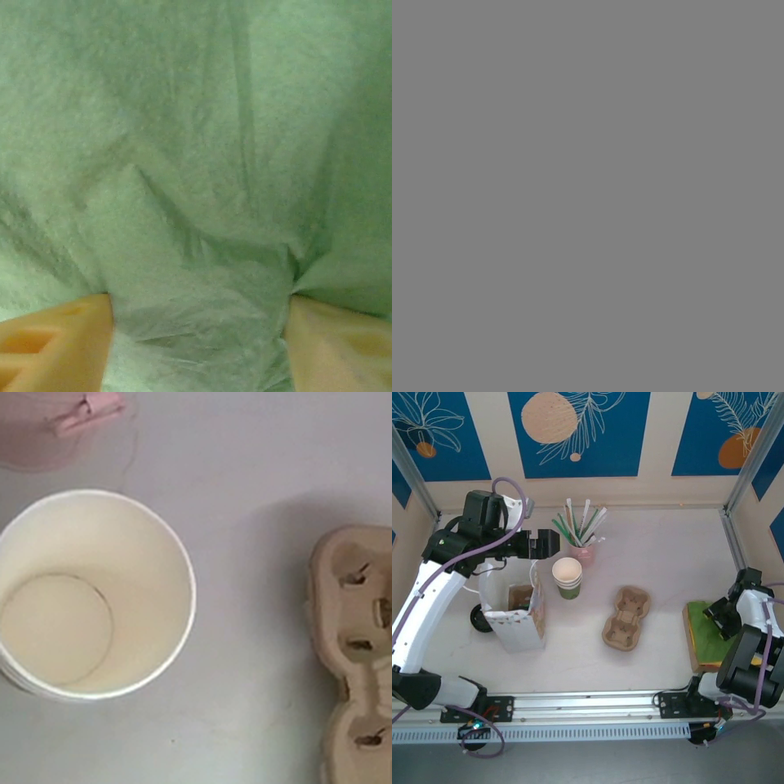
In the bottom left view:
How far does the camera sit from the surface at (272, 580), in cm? 48.7
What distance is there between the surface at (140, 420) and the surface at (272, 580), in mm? 144
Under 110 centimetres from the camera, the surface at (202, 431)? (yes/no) yes
